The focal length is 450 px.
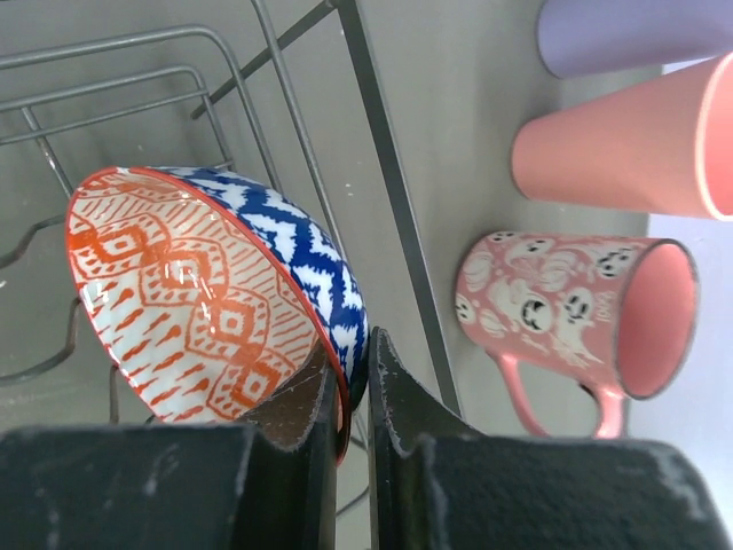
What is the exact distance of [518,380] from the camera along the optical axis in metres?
0.291

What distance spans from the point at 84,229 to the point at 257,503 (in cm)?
14.5

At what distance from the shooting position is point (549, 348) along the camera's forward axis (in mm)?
251

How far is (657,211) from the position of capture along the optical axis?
0.257 m

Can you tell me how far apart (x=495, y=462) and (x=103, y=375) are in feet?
0.715

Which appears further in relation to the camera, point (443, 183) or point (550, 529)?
point (443, 183)

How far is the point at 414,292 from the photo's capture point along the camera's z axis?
0.968ft

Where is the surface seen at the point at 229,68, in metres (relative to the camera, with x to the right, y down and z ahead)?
(-0.067, -0.103, 0.219)

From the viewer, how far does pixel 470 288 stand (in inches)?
11.67

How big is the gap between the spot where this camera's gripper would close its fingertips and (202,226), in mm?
66

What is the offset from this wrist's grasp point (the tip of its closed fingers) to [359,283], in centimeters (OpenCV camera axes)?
(-0.1, -1.7, 12.3)

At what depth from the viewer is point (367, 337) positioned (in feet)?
0.418

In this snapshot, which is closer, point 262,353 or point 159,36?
point 262,353

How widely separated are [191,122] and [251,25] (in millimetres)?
58

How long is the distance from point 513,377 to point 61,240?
262mm

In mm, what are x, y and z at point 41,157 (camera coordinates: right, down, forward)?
(-134, -50, 183)

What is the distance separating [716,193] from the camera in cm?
26.3

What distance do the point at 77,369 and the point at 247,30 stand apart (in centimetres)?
17.9

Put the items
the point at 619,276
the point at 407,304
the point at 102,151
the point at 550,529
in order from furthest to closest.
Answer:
1. the point at 407,304
2. the point at 619,276
3. the point at 102,151
4. the point at 550,529

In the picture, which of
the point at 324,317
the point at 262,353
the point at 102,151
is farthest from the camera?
the point at 102,151

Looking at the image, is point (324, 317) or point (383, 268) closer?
point (324, 317)

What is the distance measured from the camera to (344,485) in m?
0.078

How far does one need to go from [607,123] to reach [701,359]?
323 mm

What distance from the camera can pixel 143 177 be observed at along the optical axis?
0.403ft

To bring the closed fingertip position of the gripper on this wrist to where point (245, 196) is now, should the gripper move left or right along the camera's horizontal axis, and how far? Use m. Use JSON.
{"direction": "left", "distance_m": 0.027}

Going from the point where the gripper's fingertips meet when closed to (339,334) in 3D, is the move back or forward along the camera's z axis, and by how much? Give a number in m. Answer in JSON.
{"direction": "back", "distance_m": 0.036}

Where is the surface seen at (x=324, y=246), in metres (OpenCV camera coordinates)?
(-0.011, -0.008, 0.120)
